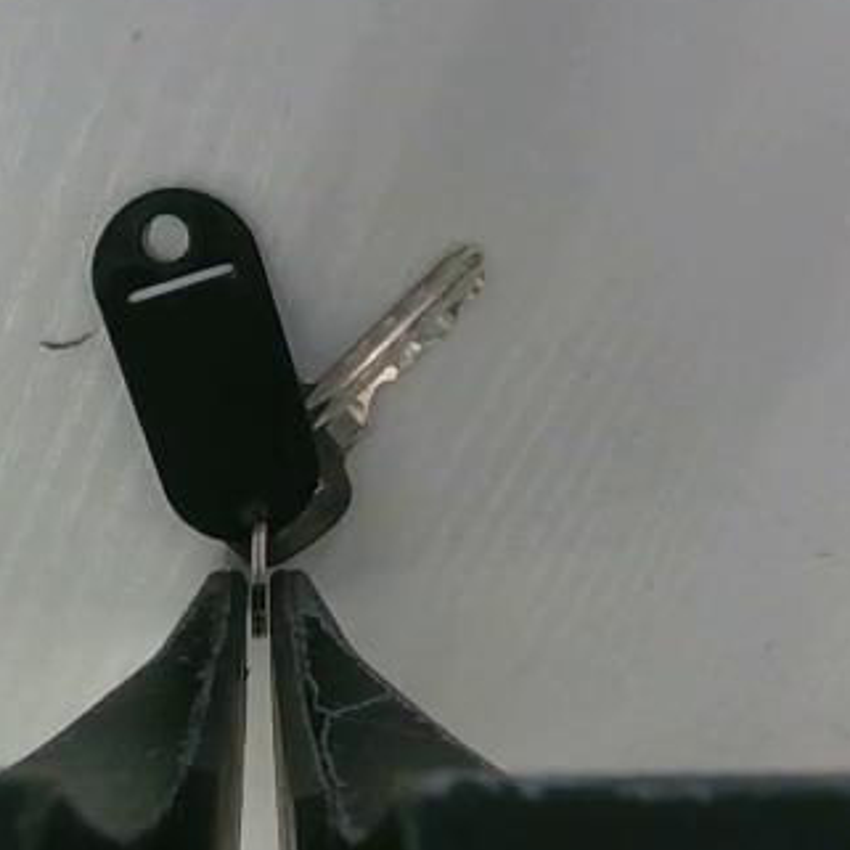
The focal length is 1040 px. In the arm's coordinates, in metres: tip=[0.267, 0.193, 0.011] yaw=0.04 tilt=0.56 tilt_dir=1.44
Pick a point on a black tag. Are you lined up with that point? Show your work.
Black tag: pixel (199, 377)
Going straight down, the gripper lands at: (258, 579)
Offset right in the image: about -0.008 m
Offset up in the image: about 0.031 m
Image right, in the arm's axes = (cos(yaw), sin(yaw)) = (cos(0.04), sin(0.04)) = (0.999, 0.040)
Image up, in the arm's axes = (-sin(yaw), cos(yaw)) = (-0.040, 0.999)
Move = offset right * image right + offset up * image up = -0.008 * (0.999, 0.040) + 0.031 * (-0.040, 0.999) = (-0.009, 0.031) m
Goal = tip + move = (0.267, 0.193) + (-0.009, 0.031) = (0.258, 0.224) m
Length of the move = sqrt((-0.009)^2 + 0.031^2) = 0.032 m
Lined up (within 0.02 m)? 0.032 >= 0.02, so no
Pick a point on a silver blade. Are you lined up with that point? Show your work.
Silver blade: pixel (398, 337)
Going straight down, the gripper lands at: (258, 579)
Offset right in the image: about 0.019 m
Offset up in the image: about 0.035 m
Image right, in the arm's axes = (cos(yaw), sin(yaw)) = (cos(0.04), sin(0.04)) = (0.999, 0.040)
Image up, in the arm's axes = (-sin(yaw), cos(yaw)) = (-0.040, 0.999)
Move = offset right * image right + offset up * image up = 0.019 * (0.999, 0.040) + 0.035 * (-0.040, 0.999) = (0.018, 0.036) m
Goal = tip + move = (0.267, 0.193) + (0.018, 0.036) = (0.285, 0.229) m
Length of the move = sqrt(0.018^2 + 0.036^2) = 0.040 m
Lined up (within 0.02 m)? 0.040 >= 0.02, so no
